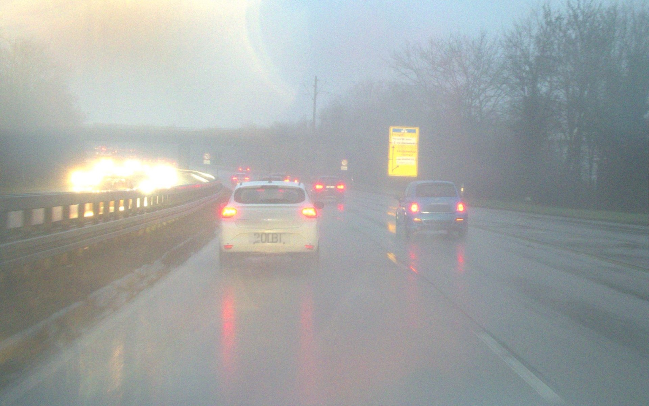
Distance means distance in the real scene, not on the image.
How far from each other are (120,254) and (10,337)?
1043cm

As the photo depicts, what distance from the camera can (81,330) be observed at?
11484mm

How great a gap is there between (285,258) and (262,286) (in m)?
0.57

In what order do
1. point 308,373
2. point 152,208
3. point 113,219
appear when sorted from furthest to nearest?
point 152,208 > point 113,219 > point 308,373

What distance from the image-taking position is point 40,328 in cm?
1109

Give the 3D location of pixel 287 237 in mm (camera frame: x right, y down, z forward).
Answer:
(-560, 607, 18589)

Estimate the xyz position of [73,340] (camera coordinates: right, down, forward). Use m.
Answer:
(-2.35, 1.33, 10.94)

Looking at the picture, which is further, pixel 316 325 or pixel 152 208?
pixel 152 208

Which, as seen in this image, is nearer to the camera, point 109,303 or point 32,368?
point 32,368

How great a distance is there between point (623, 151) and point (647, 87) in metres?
3.75

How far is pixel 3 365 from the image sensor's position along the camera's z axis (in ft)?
29.3

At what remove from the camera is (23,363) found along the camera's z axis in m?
9.42

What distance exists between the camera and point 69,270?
1708cm

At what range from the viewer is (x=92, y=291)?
14294mm

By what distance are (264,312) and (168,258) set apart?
10.6 feet

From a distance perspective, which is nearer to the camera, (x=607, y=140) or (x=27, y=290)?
(x=27, y=290)

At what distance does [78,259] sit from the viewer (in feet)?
61.2

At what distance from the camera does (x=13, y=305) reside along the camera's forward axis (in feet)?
41.8

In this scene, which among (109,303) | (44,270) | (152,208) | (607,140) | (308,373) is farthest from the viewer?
(607,140)

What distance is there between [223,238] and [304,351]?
87.0 inches

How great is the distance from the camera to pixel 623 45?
62638 mm

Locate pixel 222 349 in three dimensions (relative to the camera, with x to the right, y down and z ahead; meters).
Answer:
(-1.60, 2.38, 18.46)

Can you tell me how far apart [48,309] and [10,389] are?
4.08 metres
